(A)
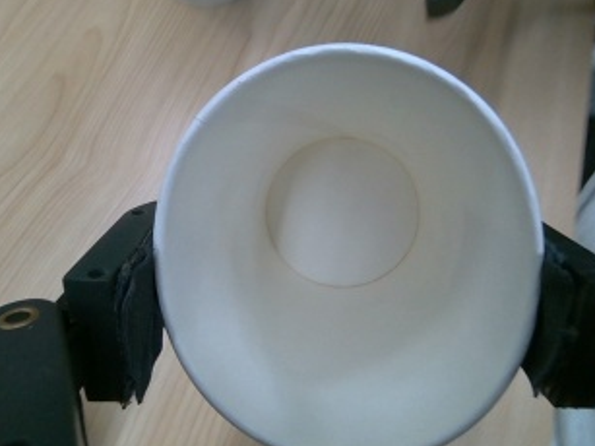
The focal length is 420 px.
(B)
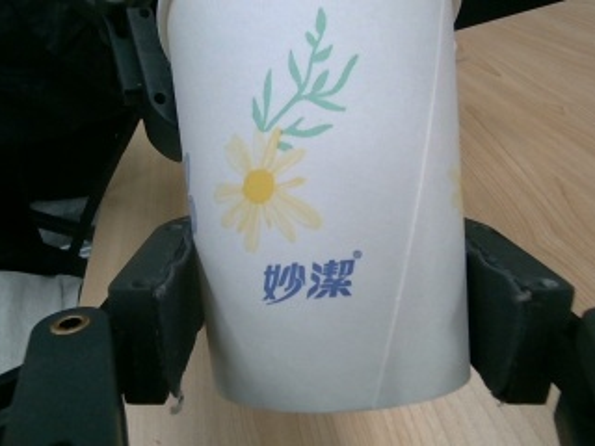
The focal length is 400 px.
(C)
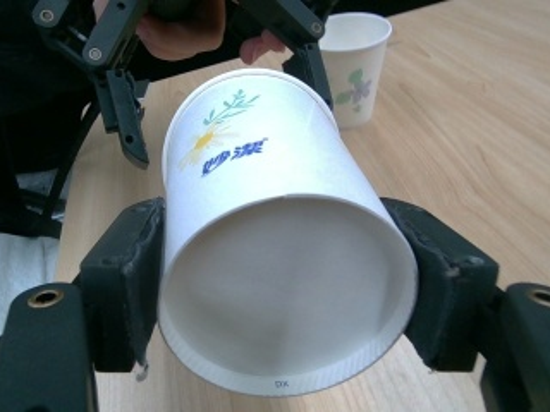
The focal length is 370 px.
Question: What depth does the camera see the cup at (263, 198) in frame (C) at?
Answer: 6.7cm

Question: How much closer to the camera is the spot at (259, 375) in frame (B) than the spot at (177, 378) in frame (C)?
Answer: 13.6cm

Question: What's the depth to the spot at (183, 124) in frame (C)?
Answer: 10.3cm

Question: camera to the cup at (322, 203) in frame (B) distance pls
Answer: 6.7cm

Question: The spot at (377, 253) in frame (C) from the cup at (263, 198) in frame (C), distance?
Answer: 2.6cm

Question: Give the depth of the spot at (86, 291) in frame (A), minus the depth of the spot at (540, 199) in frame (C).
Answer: -20.7cm

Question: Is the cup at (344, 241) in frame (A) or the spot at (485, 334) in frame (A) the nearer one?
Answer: the spot at (485, 334) in frame (A)

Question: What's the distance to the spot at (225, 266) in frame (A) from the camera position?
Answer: 9.8cm

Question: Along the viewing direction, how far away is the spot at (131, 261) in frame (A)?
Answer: 7.3cm

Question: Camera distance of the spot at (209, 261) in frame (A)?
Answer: 9.3cm

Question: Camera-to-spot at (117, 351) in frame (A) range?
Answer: 6.9cm

